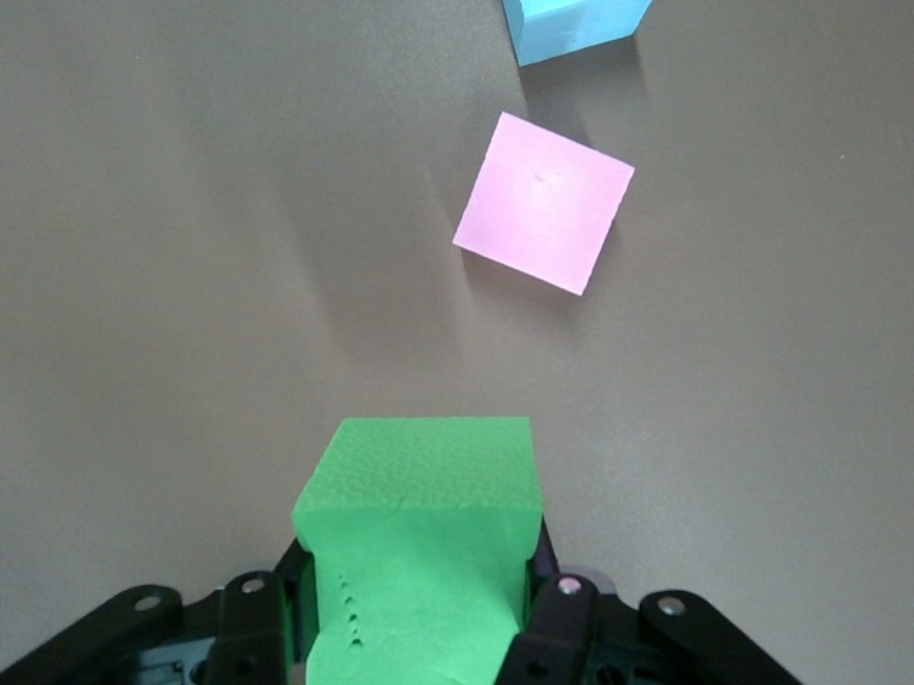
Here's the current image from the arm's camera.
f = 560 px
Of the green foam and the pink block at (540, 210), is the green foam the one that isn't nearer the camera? no
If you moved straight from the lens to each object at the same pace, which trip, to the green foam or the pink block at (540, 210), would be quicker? the green foam
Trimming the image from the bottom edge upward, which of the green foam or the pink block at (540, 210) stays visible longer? the pink block
